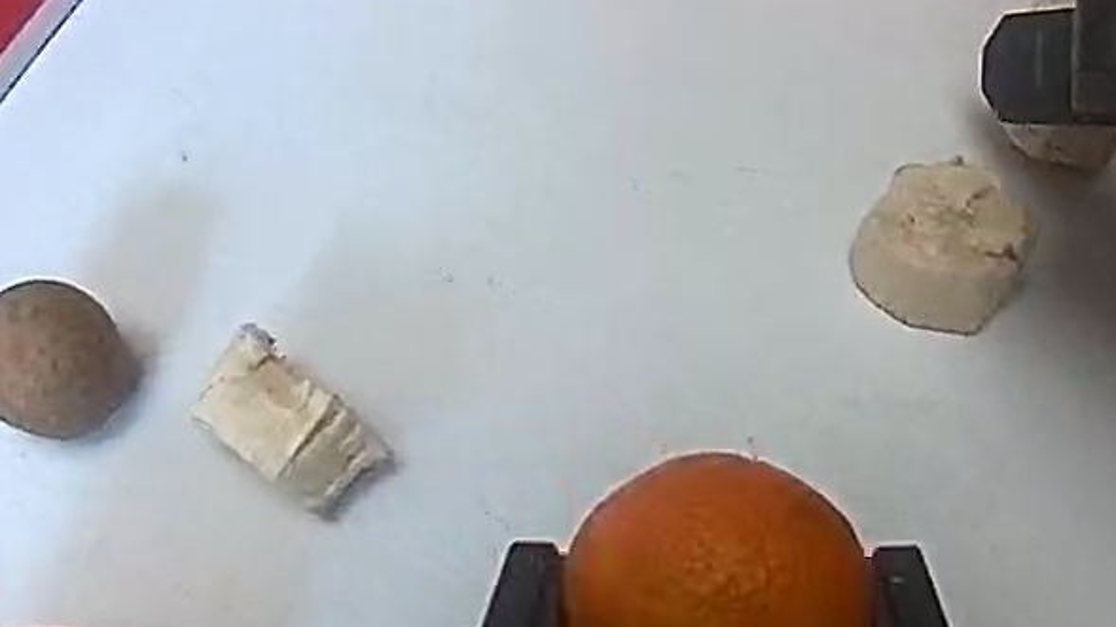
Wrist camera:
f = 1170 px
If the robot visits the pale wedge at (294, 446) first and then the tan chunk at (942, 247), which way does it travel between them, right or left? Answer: Right
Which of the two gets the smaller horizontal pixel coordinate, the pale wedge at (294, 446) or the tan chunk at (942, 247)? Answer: The pale wedge
